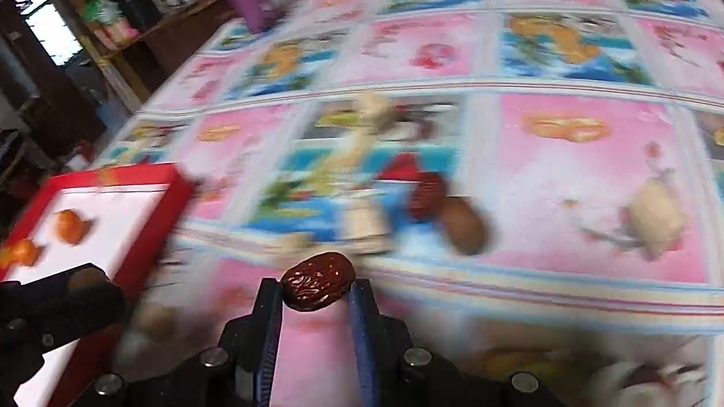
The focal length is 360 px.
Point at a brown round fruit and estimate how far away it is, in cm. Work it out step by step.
Location: (320, 279)
Endpoints: (306, 259), (329, 304)
Apparent size = √((329 - 306)² + (304 - 259)²) = 51 px
True size ≈ 1.8 cm
Distance from the camera = focal length · true size / apparent size = 360 · 1.8 / 51 = 12.7 cm
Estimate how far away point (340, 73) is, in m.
0.308
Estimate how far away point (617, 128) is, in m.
0.150
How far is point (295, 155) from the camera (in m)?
0.252
